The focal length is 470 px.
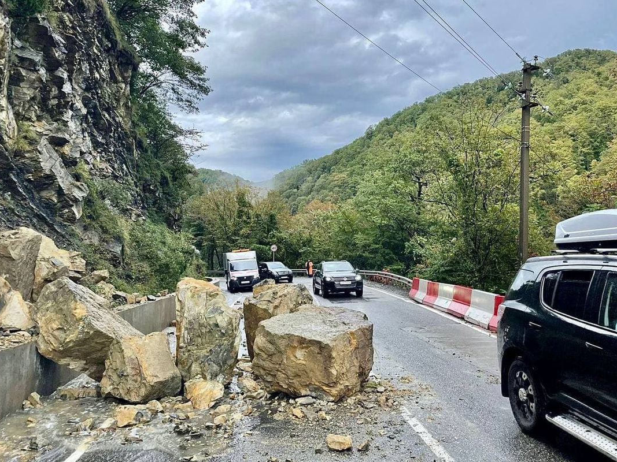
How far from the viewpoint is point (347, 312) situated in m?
8.11

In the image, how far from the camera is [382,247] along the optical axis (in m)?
35.7

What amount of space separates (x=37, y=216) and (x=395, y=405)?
13.1m

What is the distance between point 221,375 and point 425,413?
333 centimetres

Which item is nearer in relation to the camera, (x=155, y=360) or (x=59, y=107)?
(x=155, y=360)

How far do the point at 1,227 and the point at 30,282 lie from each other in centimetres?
446

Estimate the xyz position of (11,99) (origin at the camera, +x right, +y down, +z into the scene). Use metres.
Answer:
(-9.58, -4.25, 15.40)

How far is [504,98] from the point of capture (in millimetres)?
43583

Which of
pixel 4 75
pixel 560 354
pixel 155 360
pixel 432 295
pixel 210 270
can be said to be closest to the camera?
pixel 560 354

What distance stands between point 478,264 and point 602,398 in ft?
55.0

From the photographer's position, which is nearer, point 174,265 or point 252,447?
point 252,447

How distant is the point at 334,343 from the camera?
6477 mm

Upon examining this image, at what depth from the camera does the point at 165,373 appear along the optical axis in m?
6.86

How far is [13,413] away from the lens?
6.31 metres

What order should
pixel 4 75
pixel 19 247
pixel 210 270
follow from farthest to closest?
pixel 210 270, pixel 4 75, pixel 19 247

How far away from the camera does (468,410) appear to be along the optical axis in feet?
19.6

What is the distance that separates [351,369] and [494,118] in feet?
57.8

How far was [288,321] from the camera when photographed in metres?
7.41

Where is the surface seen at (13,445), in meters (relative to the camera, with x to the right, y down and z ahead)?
(-3.30, 2.41, 5.33)

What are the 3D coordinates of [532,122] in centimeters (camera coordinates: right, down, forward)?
(2152, -1042, 4444)

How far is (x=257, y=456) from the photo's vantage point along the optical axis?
483cm

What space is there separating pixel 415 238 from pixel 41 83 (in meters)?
19.3
